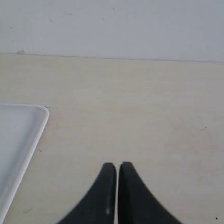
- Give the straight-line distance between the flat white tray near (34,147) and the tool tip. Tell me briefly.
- 28.0 centimeters from the fingertips.
